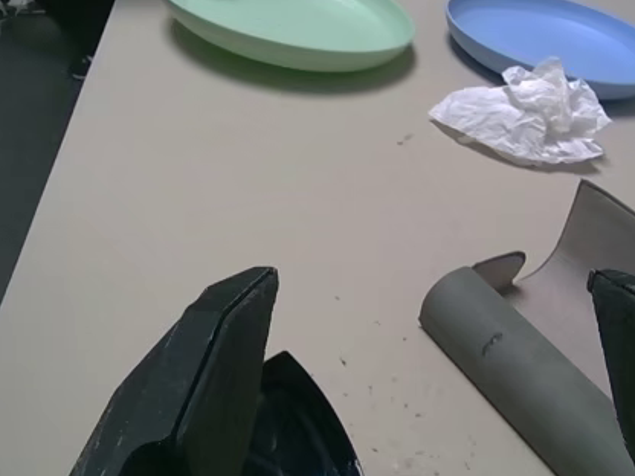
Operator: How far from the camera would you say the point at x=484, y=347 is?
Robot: About 0.219 m.
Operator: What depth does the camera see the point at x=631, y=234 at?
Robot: About 0.244 m.
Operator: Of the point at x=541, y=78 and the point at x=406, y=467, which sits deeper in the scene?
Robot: The point at x=541, y=78.
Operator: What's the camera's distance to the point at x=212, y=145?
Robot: About 0.324 m.
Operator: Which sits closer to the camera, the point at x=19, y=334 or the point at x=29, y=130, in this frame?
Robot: The point at x=19, y=334.
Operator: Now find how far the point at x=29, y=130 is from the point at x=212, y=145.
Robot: About 1.568 m.
